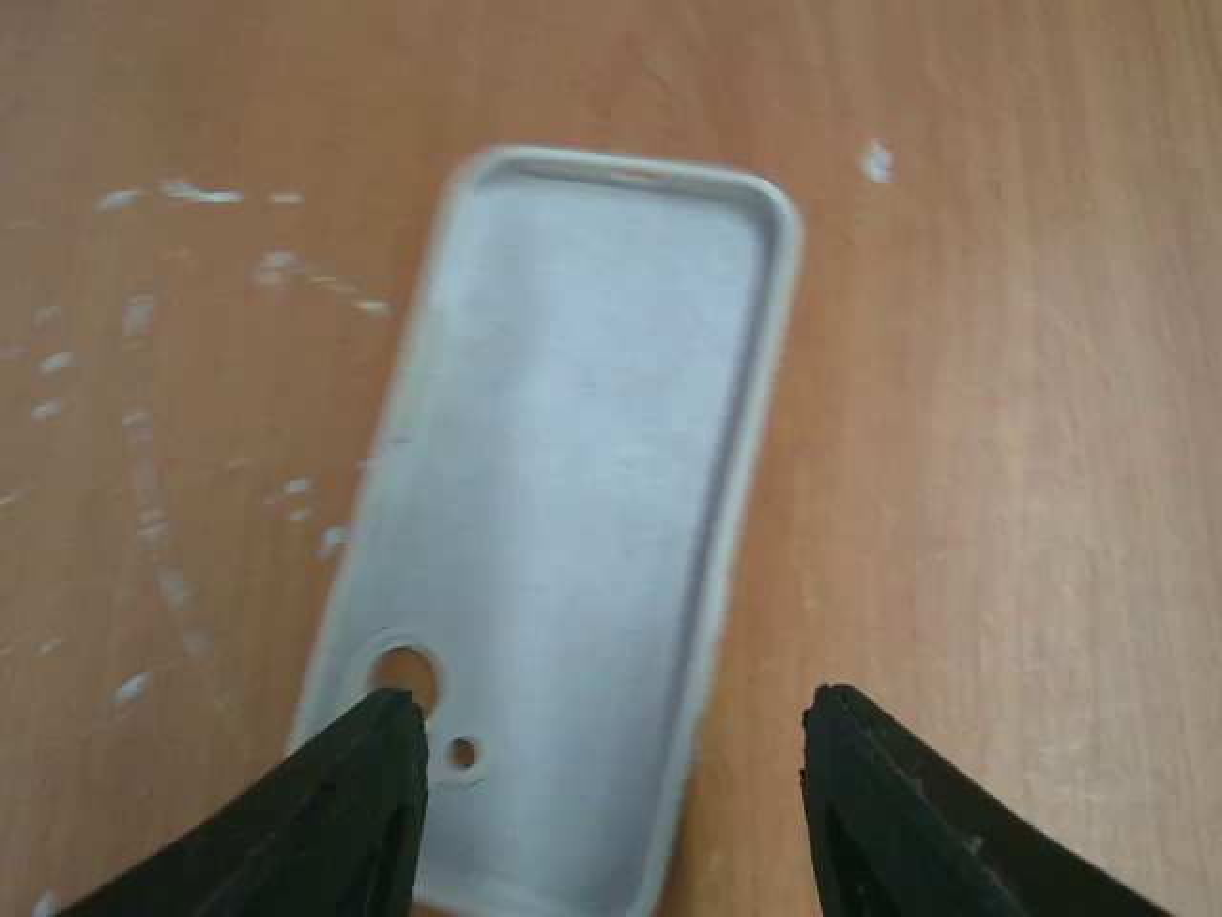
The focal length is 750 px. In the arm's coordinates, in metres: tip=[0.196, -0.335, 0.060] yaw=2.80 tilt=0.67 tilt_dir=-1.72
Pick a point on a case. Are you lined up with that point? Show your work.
Case: pixel (575, 497)
Spot straight below the gripper: (659, 698)
Offset right in the picture: about -0.017 m
Offset up in the picture: about 0.041 m
Picture right, in the arm's axes = (cos(yaw), sin(yaw)) = (cos(2.80), sin(2.80)) = (-0.942, 0.335)
Picture up, in the arm's axes = (-sin(yaw), cos(yaw)) = (-0.335, -0.942)
Move = offset right * picture right + offset up * picture up = -0.017 * (-0.942, 0.335) + 0.041 * (-0.335, -0.942) = (0.002, -0.044) m
Goal = tip + move = (0.196, -0.335) + (0.002, -0.044) = (0.198, -0.379) m
Distance to move = sqrt(0.002^2 + (-0.044)^2) = 0.044 m
Lined up (within 0.02 m)? 0.044 >= 0.02, so no
